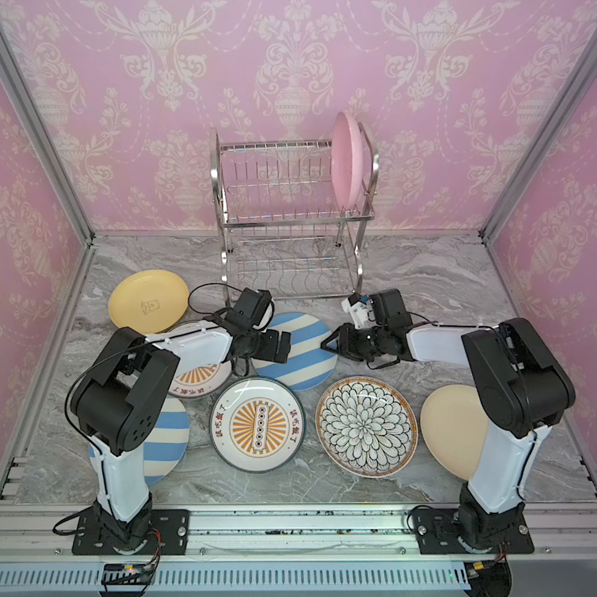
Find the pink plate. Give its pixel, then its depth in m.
(351, 159), 0.762 m
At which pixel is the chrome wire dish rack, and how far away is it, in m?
(282, 236), 1.239 m
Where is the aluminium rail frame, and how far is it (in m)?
(295, 552), 0.737 m
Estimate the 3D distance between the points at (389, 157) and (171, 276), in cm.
64.4
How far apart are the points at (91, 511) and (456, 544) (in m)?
0.658
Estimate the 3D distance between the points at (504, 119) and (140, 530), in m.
1.130
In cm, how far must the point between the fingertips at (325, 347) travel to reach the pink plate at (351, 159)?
43.9
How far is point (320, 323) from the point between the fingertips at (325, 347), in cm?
6.9
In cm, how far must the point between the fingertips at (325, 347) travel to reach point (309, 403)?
13.9
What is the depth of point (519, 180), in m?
1.094
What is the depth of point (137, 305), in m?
1.074
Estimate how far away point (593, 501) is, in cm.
79.2
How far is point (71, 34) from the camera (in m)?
0.853
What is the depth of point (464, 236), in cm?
124.3
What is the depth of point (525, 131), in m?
1.016
